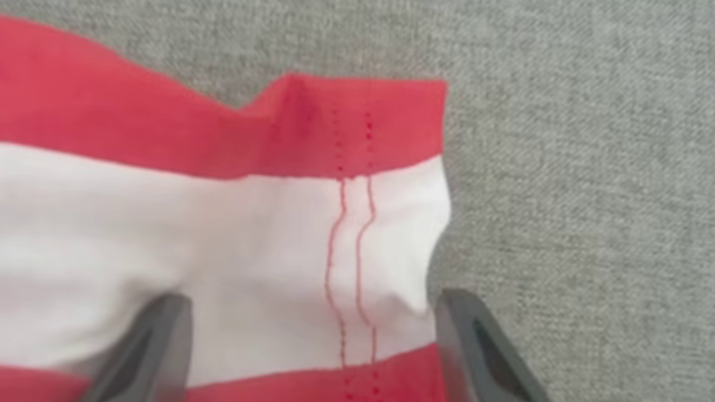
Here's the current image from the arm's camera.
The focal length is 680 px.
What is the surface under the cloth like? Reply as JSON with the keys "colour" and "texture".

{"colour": "grey", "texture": "woven, fabric-like"}

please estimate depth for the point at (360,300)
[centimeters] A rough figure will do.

12

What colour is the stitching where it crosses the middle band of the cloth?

The stitching there is red.

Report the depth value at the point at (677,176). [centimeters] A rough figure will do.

13

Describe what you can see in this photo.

A piece of cloth with bands of colour lies on a woven-looking surface, and lines of stitching run across it near one end. Two dark gripper fingers reach in from the bottom edge of the view. The picture is somewhat blurry.

